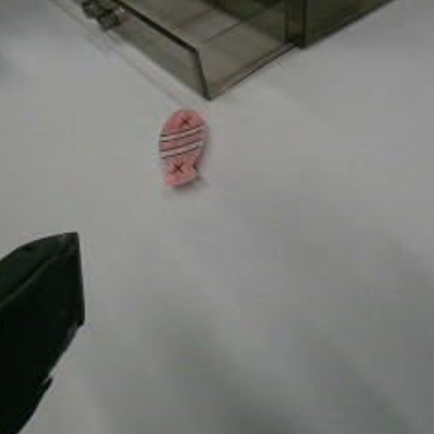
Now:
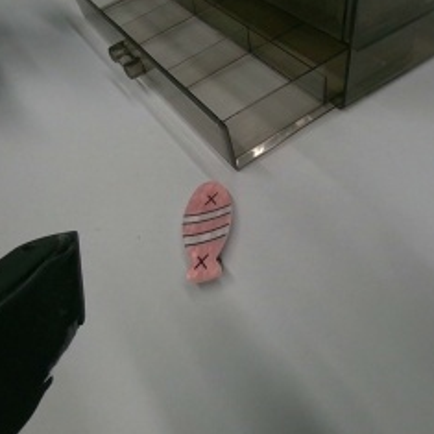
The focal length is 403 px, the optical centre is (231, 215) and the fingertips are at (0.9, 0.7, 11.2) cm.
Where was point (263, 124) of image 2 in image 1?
[230, 62]
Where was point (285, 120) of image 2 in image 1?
[250, 58]
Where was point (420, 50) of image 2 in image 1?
out of view
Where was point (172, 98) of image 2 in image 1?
[145, 46]
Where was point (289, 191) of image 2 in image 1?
[256, 113]
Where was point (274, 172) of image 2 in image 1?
[243, 100]
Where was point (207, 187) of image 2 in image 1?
[180, 113]
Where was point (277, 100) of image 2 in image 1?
[244, 43]
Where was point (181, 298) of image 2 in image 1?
[160, 200]
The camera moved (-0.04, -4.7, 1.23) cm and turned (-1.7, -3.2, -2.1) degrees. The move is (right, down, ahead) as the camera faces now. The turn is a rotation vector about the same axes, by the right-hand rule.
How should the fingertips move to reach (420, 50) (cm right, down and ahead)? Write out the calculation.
Same point in image 1: out of view, so can't triangulate
Depth ≈ 22.8 cm
Right of the camera = (x - centre x) * depth / focal length = (420 - 231) * 22.8 / 403 = 10.7 cm
Down from the camera = (y - centre y) * depth / focal length = (50 - 215) * 22.8 / 403 = -9.3 cm
Offset = (right, down, depth) - fingertips = (10.7, -9.3, 22.8) - (0.9, 0.7, 11.2) = (9.8, -10.0, 11.6) cm
Between the fingers? no
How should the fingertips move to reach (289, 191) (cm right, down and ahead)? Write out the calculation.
Same point in image 1: (256, 113)
Lens distortion: small
Corrected for the turn = (256, 113) rotated by (1.7, 3.2, 2.1) degrees = (283, 101)
Shift in y = 101 - 191 = -90 px
Pixels from centre = 101 - 215 = -114 px
Depth = (focal length * move down - pixels from centre * move ahead) / shift = (403 * (-4.7) - (-114) * 1.23) / (-90) = (-1894.1 - (-140.22)) / (-90) = -1753.88 / (-90) = 19.5 cm
Right of the camera = (x - centre x) * depth / focal length = (289 - 231) * 19.5 / 403 = 2.8 cm
Down from the camera = (y - centre y) * depth / focal length = (191 - 215) * 19.5 / 403 = -1.2 cm
Offset = (right, down, depth) - fingertips = (2.8, -1.2, 19.5) - (0.9, 0.7, 11.2) = (1.9, -1.9, 8.3) cm
Between the fingers? no
